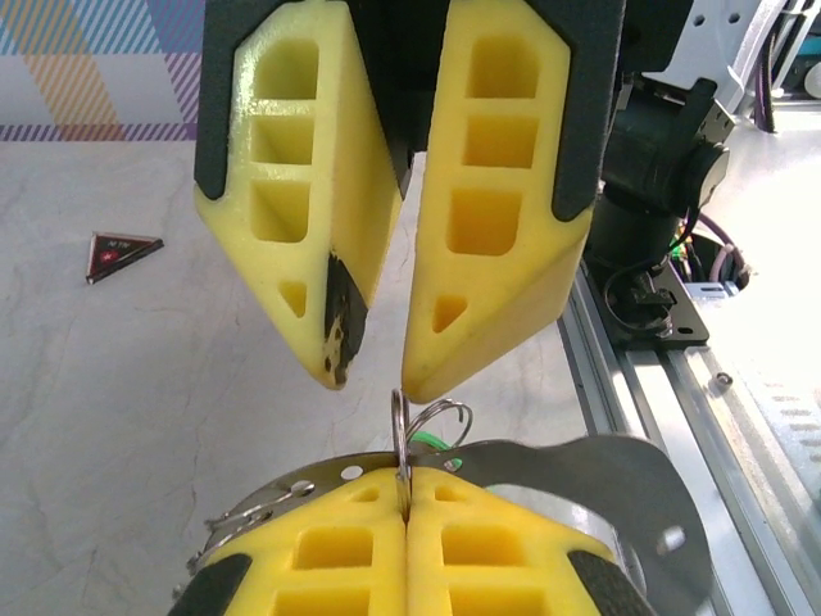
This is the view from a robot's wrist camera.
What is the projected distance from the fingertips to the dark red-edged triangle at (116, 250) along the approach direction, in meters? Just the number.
0.351

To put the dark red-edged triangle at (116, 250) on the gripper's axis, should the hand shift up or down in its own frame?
down

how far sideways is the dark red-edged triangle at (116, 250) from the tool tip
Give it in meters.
left by 0.253

